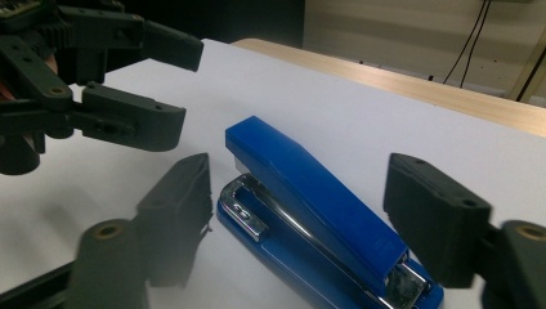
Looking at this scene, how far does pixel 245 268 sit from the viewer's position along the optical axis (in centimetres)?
15.8

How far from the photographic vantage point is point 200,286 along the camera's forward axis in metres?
0.153

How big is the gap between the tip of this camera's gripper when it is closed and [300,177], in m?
0.028

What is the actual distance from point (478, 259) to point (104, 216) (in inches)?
8.38

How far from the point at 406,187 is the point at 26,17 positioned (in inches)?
7.36

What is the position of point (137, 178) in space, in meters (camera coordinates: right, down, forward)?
(-0.109, 0.020, 0.225)

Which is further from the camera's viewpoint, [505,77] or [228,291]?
[505,77]

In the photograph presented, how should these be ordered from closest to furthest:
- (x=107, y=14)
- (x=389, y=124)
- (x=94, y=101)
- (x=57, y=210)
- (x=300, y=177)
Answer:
1. (x=94, y=101)
2. (x=300, y=177)
3. (x=107, y=14)
4. (x=57, y=210)
5. (x=389, y=124)

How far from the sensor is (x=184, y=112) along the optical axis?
124 mm

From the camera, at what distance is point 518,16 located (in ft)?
3.251

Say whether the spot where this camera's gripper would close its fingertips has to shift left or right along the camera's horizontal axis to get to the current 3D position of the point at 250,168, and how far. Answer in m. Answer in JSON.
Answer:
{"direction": "left", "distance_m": 0.021}

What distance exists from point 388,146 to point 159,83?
11.50 inches

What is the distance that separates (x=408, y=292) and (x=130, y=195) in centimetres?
19.1

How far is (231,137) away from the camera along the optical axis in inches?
6.29

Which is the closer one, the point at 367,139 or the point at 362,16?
the point at 367,139

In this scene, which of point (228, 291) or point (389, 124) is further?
point (389, 124)

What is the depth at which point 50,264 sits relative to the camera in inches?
6.67

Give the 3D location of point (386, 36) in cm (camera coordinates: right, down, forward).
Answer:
(51.8, -53.1, 126.0)

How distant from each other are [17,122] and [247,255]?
0.406ft

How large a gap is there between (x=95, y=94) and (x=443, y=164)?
228mm

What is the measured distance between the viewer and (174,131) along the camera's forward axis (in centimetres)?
12.3

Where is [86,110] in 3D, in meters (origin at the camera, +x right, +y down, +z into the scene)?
(-0.076, -0.018, 0.113)

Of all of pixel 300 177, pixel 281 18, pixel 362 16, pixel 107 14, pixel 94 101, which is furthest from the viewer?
pixel 362 16

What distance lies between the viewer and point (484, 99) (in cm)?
32.1

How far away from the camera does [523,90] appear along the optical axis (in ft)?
3.581

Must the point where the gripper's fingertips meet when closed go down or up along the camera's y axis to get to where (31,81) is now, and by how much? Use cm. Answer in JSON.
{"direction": "up", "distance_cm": 3.4}

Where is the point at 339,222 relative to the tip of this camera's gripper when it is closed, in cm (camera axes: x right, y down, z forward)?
(2.2, 2.5, 1.5)
